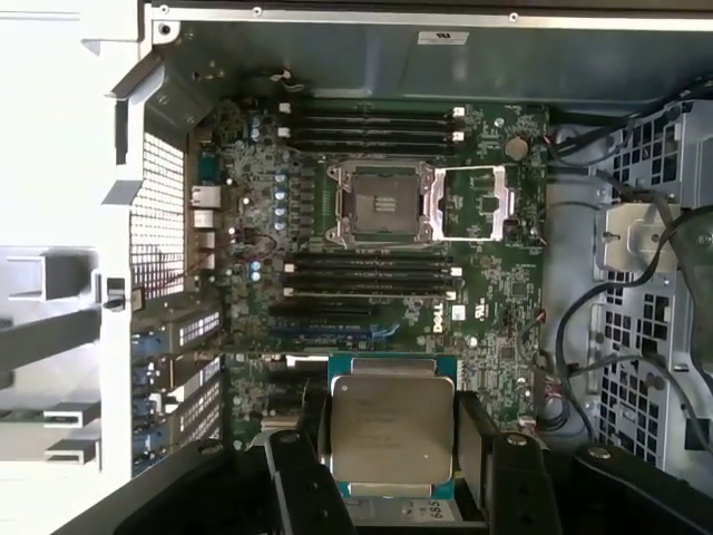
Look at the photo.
Prompt: The green board at 490,302 is how far from the cpu at 393,434?
a) 6.0 in
b) 3.5 in
c) 2.0 in
d) 10.5 in
Response: d)

Prompt: What's the distance from my viewpoint to the cpu at 393,434?
a) 8.6 in
b) 6.1 in
c) 4.3 in
d) 3.0 in
Response: b)

Prompt: Which has the lower depth value, the surface at 5,243 or the surface at 450,69?
a) the surface at 450,69
b) the surface at 5,243
Response: a)

